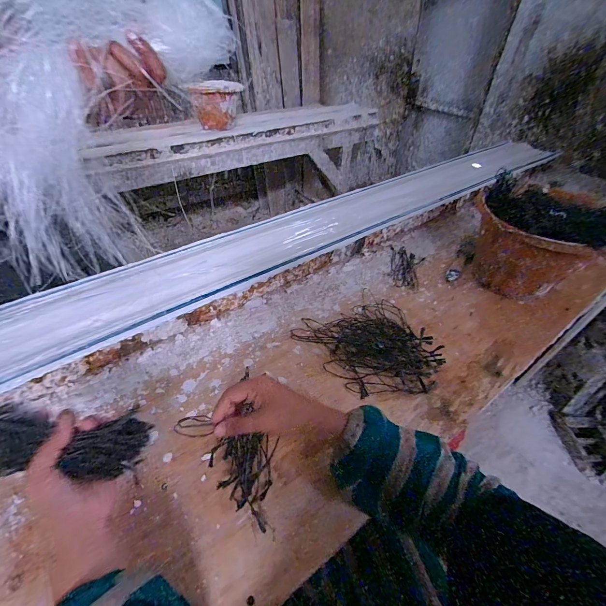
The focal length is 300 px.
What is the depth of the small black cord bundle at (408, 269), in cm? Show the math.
Edges: (403, 246), (403, 287)
Actual size ~ 9.7 cm
Size in pixels = 287 - 246 = 41 px
Depth = focal length * actual size / size in pixels = 300 * 9.7 / 41 = 71.0 cm
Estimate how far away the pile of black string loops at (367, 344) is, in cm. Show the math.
Edges: (290, 331), (445, 363)
Actual size ~ 27.9 cm
Size in pixels = sqrt((445 - 290)**2 + (363 - 331)**2) = 158 px
Depth = focal length * actual size / size in pixels = 300 * 27.9 / 158 = 53.0 cm
